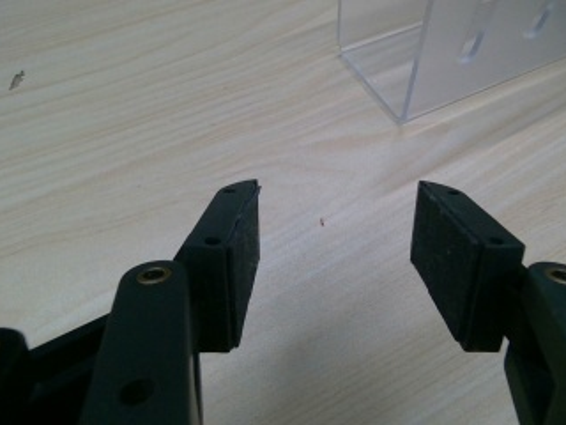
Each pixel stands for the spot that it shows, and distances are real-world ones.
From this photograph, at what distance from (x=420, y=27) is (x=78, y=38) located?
0.21 meters

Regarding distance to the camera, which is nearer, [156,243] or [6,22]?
[156,243]

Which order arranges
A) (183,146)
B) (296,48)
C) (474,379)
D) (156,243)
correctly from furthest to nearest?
(296,48), (183,146), (156,243), (474,379)

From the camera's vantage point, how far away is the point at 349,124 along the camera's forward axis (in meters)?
0.19

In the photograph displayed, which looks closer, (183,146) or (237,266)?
(237,266)

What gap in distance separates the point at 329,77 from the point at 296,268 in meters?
0.12

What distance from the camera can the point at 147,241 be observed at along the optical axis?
16.2cm

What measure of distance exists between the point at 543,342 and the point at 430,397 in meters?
0.07

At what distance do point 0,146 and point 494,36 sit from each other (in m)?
0.24

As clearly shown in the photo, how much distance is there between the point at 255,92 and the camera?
206 millimetres

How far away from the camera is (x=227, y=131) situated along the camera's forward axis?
19.3 cm

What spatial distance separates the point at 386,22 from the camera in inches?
8.67

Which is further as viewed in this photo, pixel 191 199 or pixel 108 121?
pixel 108 121

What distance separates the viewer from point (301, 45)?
0.741 feet

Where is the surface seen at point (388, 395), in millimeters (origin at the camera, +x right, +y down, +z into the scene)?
(35, 60, 123)

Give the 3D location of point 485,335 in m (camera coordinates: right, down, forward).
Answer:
(0.044, 0.027, 0.079)

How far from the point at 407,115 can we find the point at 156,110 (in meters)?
0.13

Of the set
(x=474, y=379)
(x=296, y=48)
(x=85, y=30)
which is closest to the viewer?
(x=474, y=379)

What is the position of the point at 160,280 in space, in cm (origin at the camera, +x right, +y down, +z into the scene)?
(-2.2, 1.3, 7.2)

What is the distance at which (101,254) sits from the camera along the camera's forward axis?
6.35 inches

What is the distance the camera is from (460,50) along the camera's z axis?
0.16 m

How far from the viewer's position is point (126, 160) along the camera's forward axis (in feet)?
0.61

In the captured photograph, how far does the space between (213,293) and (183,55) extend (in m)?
0.19
